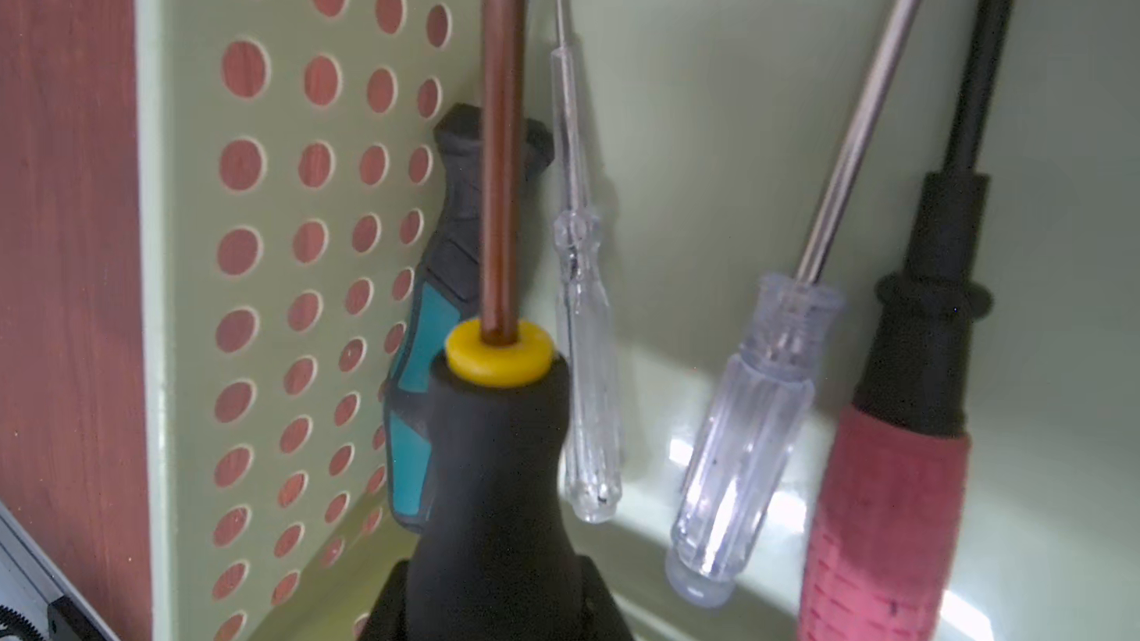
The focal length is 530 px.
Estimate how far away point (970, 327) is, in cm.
9.0
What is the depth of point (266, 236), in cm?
10.1
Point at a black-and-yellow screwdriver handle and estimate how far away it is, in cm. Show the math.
Position in the image: (493, 567)
Edges: (417, 544), (569, 542)
Apparent span = √((569 − 417)² + (544 − 542)²) = 152 px
Physical span ≈ 2.0 cm
Distance from the camera = focal length × physical span / apparent span = 530 × 2.0 / 152 = 7.0 cm
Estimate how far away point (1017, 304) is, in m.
0.093
